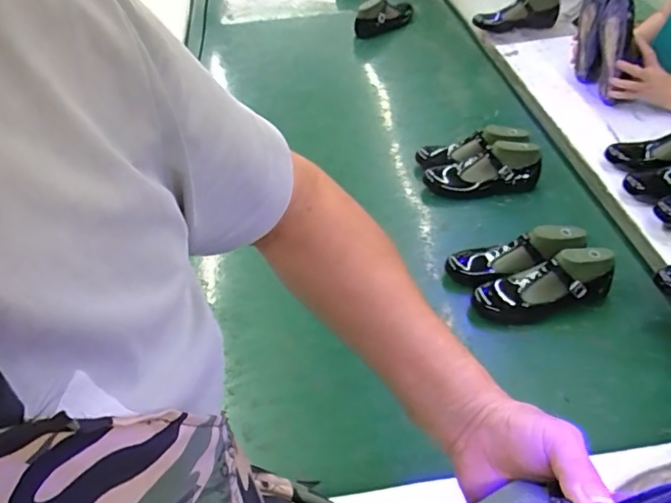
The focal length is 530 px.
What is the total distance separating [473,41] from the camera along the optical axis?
163.8 centimetres

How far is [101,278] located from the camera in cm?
20.7

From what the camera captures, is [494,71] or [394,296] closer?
[394,296]

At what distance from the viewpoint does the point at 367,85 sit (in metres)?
1.66

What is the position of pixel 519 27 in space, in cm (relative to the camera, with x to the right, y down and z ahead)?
(53.1, -64.4, 154.9)

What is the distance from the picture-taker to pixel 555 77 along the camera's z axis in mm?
1337

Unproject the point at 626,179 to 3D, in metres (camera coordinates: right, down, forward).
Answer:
(0.528, -0.129, 0.969)

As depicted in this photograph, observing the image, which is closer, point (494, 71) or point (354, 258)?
point (354, 258)

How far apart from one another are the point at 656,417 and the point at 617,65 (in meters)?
0.75

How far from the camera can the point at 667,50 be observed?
4.078 ft

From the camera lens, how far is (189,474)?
0.759 ft

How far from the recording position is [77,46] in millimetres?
199

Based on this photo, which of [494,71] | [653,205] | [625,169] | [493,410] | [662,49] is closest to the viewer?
[493,410]

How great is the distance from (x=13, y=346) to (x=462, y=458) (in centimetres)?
31.1

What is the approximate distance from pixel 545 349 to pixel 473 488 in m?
0.51

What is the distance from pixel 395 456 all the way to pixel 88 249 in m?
0.59

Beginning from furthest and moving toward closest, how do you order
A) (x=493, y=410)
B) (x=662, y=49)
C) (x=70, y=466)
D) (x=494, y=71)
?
(x=494, y=71), (x=662, y=49), (x=493, y=410), (x=70, y=466)

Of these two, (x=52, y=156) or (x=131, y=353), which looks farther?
(x=131, y=353)

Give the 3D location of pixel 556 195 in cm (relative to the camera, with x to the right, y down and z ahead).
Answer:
(44.7, -11.2, 108.0)

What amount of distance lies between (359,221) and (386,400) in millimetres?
411

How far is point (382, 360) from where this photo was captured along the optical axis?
40.7 centimetres

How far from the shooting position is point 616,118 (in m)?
1.17

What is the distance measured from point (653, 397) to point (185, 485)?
0.73 meters
